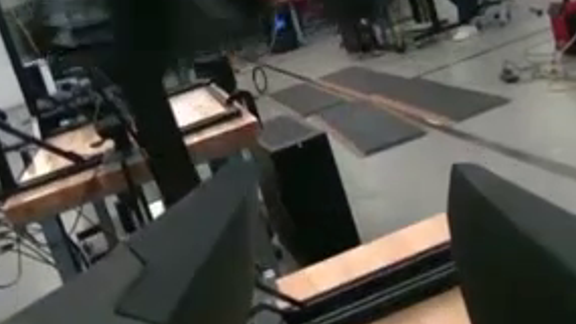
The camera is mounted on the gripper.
the surface at (67, 256) camera distance:
195 cm
the surface at (526, 197)/the surface at (477, 92) closer to camera:
The surface at (526, 197)
viewer distance to the surface at (568, 274):
7 cm
3D dist the surface at (568, 274) to the surface at (67, 256):
202 cm
the surface at (63, 110)-the surface at (461, 116) closer to camera:
The surface at (63, 110)
range to the surface at (176, 254):
7 cm
real distance the surface at (526, 197) to the surface at (63, 110):
309 cm
